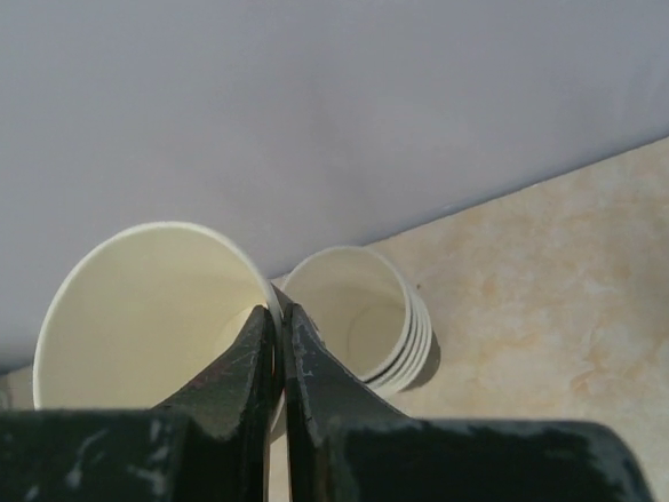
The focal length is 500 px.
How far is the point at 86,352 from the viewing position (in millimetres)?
166

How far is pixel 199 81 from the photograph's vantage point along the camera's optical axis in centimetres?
28.9

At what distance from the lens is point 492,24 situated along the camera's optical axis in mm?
300

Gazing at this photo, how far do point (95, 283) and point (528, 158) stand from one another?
0.387m

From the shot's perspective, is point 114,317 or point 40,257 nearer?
point 114,317

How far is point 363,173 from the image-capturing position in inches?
16.31

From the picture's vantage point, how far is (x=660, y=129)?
0.443 meters

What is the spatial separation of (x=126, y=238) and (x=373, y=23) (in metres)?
0.195

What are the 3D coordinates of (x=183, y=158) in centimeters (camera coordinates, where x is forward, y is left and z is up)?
(34.8, 10.9, 6.7)

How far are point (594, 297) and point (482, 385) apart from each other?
0.385 feet

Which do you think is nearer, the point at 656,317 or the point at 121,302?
the point at 121,302

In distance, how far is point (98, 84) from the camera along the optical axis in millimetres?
273

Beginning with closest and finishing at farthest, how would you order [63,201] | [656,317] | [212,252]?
[212,252], [63,201], [656,317]

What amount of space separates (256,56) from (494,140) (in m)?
0.218

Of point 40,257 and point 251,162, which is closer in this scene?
point 251,162

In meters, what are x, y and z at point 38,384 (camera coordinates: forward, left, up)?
(0.153, 0.096, -0.044)

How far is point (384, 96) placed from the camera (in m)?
0.337

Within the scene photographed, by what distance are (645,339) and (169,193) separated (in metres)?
0.389

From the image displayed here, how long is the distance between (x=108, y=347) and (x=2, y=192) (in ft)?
0.785

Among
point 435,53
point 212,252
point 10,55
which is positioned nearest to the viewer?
point 212,252

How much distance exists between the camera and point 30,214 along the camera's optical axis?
364 millimetres

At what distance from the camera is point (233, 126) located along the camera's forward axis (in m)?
0.330

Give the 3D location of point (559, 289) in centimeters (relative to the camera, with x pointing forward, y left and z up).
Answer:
(43.6, -19.0, -3.3)
